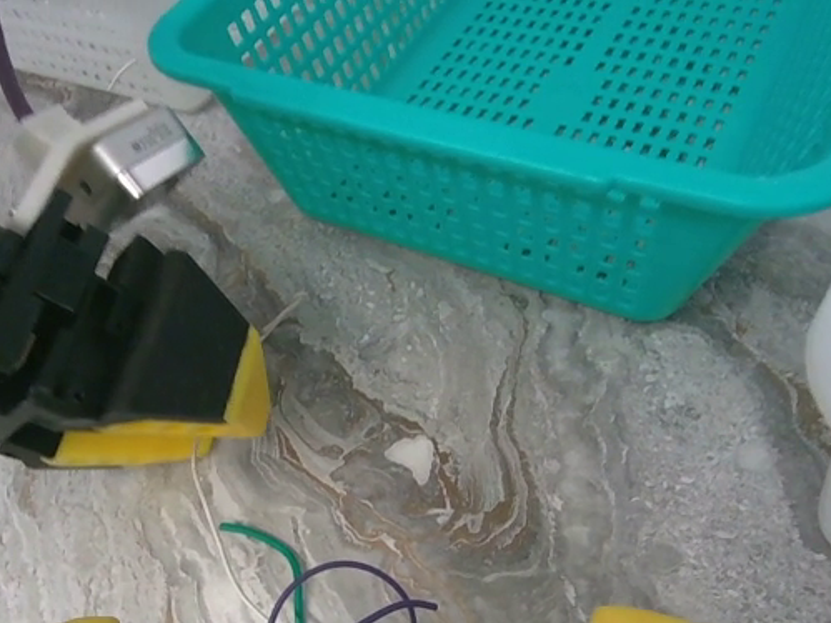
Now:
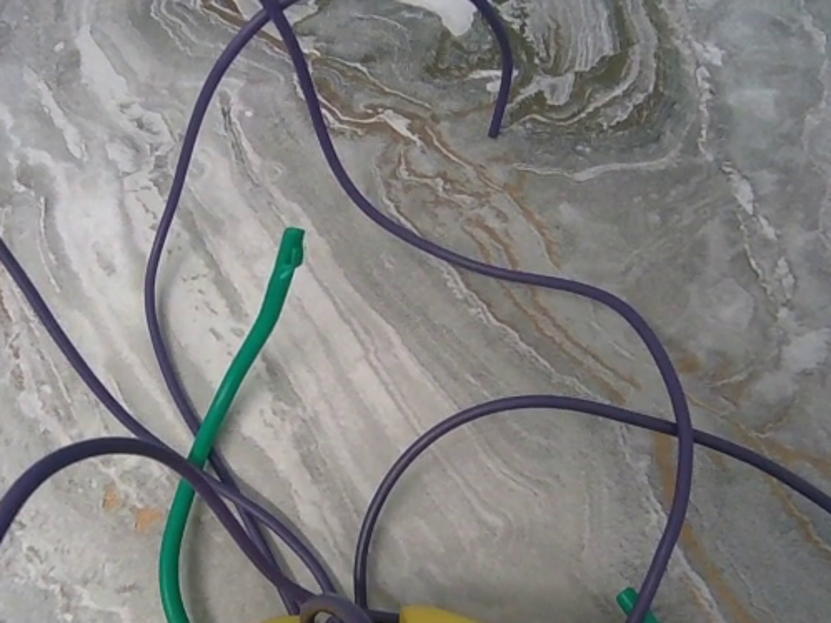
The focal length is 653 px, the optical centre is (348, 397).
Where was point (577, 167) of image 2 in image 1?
[484, 573]
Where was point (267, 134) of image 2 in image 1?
[318, 545]
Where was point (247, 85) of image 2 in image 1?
[306, 512]
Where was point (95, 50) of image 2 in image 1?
[220, 484]
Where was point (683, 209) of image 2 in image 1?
[539, 601]
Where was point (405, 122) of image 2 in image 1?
[393, 541]
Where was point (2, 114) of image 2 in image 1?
[169, 524]
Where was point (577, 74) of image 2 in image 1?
[485, 513]
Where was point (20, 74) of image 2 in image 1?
[178, 497]
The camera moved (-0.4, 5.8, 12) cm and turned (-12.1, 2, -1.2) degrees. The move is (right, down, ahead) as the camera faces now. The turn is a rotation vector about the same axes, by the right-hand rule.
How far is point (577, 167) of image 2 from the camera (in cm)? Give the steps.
Match in image 1: (484, 573)
Lens distortion: small
Corrected for the turn = (484, 573) rotated by (12.1, -2, 1.2) degrees = (454, 433)
Disparity in y = 433 - 167 = 266 px
Pixels from centre = 433 - 397 = 36 px
Depth = (focal length × move down - pixels from centre × move ahead) / disparity = (653 × 5.8 - 36 × 12) / 266 = (3787.4 - 432) / 266 = 3355.4 / 266 = 12.6 cm
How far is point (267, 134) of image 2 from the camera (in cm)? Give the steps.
Match in image 1: (318, 545)
Lens distortion: small
Corrected for the turn = (318, 545) rotated by (12.1, -2, 1.2) degrees = (294, 404)
Disparity in y = 404 - 134 = 270 px
Pixels from centre = 404 - 397 = 7 px
Depth = (focal length × move down - pixels from centre × move ahead) / disparity = (653 × 5.8 - 7 × 12) / 270 = (3787.4 - 84) / 270 = 3703.4 / 270 = 13.7 cm
